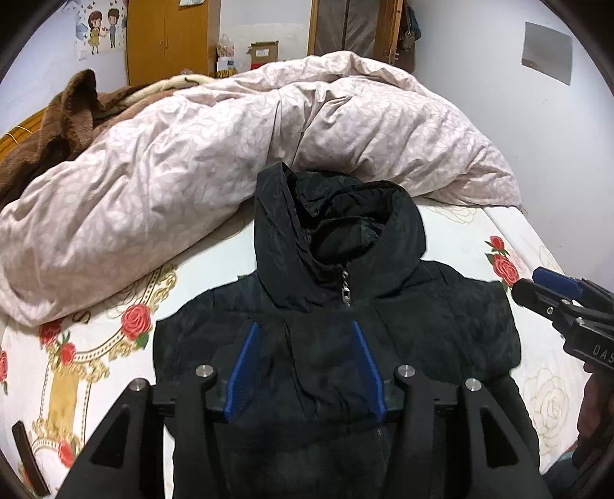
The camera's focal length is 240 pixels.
the spot at pixel (232, 93) z distance from camera	40.8 cm
the spot at pixel (193, 320)–the spot at pixel (298, 290) distance	13.7 cm
the spot at pixel (193, 320) minus the spot at pixel (301, 418) depth	4.1 cm
